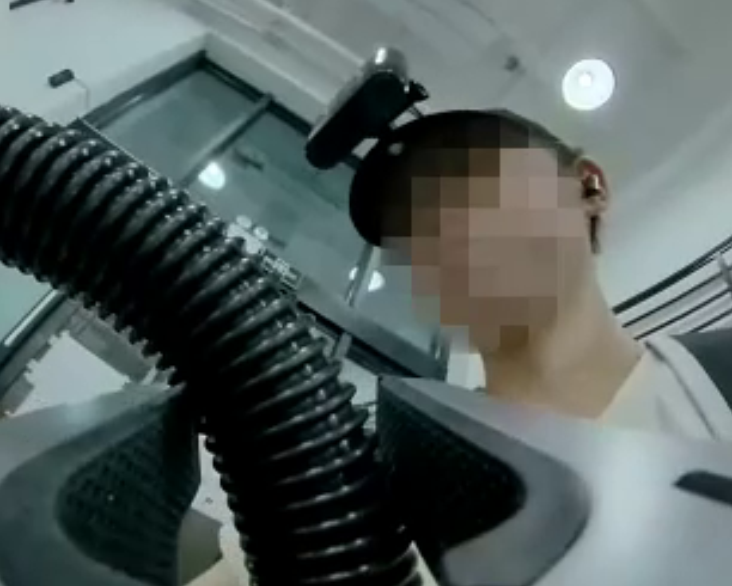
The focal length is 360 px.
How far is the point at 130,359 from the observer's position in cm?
177.5

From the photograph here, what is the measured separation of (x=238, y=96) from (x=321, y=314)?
2.429 m

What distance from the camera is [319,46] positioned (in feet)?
9.829

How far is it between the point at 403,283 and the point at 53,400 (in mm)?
2740

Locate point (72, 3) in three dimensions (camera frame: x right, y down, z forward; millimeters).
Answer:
(-2582, -2526, 1880)

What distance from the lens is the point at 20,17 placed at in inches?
60.39

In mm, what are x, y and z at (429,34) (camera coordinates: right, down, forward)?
(764, -2586, 3143)

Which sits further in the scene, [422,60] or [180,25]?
[422,60]

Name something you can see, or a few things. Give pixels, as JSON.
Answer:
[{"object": "hose", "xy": [130, 226]}]

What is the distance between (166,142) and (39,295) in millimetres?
1606

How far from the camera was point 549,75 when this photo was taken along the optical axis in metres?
3.259

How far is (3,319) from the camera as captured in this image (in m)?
1.417

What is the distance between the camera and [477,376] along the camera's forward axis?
2752mm

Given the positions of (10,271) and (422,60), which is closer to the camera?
(10,271)

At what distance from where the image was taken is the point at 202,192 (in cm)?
246.0

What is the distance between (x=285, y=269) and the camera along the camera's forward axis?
2.454 meters

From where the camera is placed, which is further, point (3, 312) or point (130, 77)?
point (130, 77)

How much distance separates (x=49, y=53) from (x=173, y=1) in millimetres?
1701
